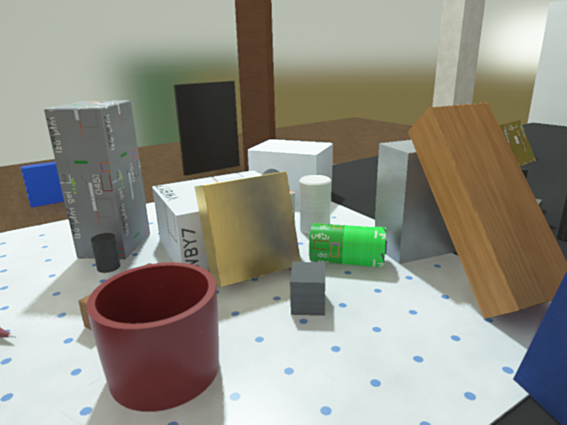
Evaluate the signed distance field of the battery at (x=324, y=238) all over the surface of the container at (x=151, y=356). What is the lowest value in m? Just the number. 0.115
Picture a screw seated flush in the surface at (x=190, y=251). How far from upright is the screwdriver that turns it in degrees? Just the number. 90
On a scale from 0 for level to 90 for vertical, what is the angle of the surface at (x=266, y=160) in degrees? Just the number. 90
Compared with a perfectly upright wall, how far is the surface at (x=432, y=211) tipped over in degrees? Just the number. 0
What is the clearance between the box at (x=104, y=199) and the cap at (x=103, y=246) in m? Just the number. 0.006
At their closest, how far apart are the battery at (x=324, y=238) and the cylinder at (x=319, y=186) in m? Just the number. 0.033
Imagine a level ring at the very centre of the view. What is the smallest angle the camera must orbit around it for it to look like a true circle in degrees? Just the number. 69
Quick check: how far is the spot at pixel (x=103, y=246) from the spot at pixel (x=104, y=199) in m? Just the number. 0.040
